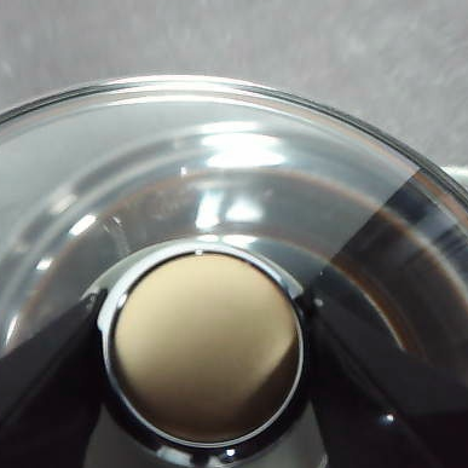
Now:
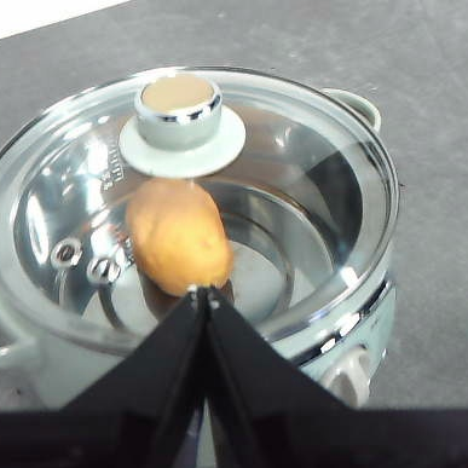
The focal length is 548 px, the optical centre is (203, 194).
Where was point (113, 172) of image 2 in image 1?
hidden
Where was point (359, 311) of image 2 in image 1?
out of view
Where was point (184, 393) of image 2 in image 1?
on the gripper
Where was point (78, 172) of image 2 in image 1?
hidden
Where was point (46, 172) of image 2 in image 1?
hidden
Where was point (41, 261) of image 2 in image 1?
hidden
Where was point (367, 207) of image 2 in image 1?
out of view
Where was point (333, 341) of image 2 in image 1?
out of view
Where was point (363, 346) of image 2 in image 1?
out of view
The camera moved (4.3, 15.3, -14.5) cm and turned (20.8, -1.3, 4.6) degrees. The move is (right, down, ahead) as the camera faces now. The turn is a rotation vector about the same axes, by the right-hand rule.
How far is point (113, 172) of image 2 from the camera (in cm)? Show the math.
Match in image 1: hidden, so can't triangulate
Depth ≈ 39.2 cm
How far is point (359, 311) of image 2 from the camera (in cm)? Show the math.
Match in image 1: out of view, so can't triangulate
Depth ≈ 26.8 cm
